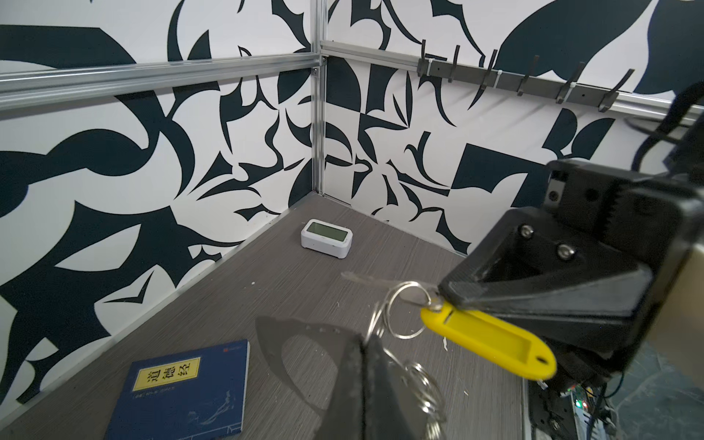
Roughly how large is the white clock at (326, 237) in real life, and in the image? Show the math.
Actual size ≈ 14.5 cm
Edges: (301, 230), (351, 245)
Size in the image = √((351 − 301)² + (245 − 230)²) = 52 px
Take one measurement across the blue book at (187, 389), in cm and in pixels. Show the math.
Actual size ≈ 19.1 cm
Edges: (122, 389), (245, 389)
Size in the image = 245 − 122 = 123 px
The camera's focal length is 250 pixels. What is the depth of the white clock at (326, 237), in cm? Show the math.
Distance from the camera = focal length × actual size / size in the image = 250 × 14.5 / 52 = 69.7 cm
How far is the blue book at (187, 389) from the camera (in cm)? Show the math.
Distance from the camera = focal length × actual size / size in the image = 250 × 19.1 / 123 = 38.8 cm
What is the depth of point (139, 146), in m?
0.431
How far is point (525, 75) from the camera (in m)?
0.528
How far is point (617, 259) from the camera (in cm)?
11.2
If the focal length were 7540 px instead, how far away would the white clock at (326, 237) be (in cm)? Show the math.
Distance from the camera = focal length × actual size / size in the image = 7540 × 14.5 / 52 = 2102.5 cm
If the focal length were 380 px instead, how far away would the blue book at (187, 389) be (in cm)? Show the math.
Distance from the camera = focal length × actual size / size in the image = 380 × 19.1 / 123 = 59.0 cm
